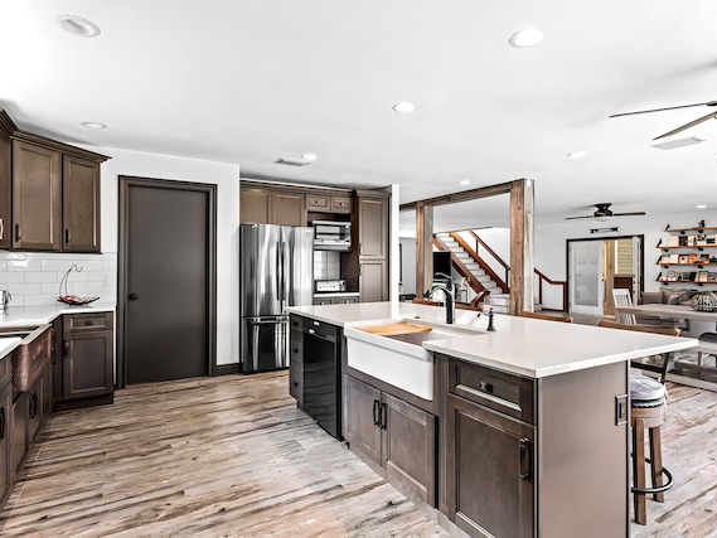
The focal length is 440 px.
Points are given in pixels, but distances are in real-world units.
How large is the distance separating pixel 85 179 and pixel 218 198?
1.32 m

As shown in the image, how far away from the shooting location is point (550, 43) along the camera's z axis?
2269mm

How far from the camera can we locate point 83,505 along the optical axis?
229 cm

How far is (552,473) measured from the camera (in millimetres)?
1650

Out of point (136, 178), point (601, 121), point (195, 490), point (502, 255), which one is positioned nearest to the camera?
point (195, 490)

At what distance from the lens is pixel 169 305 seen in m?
4.72

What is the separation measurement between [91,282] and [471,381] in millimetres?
3946

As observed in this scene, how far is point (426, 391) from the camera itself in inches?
83.5

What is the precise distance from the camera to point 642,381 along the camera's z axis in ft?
7.73

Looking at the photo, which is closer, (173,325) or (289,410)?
(289,410)

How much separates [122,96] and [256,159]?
184 cm

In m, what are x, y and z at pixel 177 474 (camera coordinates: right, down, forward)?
(-1.11, 1.26, 2.64)

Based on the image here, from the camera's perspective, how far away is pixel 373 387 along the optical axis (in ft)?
8.50

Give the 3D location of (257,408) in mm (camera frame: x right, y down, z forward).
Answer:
(-891, 1232, 3822)

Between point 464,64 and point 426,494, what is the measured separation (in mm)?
2342

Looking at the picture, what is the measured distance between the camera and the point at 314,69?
102 inches

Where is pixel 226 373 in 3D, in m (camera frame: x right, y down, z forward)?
(-1.52, 1.20, 4.96)

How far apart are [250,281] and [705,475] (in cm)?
419

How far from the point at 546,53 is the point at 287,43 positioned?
1.39 metres

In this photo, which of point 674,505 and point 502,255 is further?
point 502,255

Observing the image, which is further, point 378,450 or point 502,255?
point 502,255

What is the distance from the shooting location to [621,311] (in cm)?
587

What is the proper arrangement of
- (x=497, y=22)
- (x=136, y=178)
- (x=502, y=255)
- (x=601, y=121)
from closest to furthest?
(x=497, y=22)
(x=601, y=121)
(x=136, y=178)
(x=502, y=255)
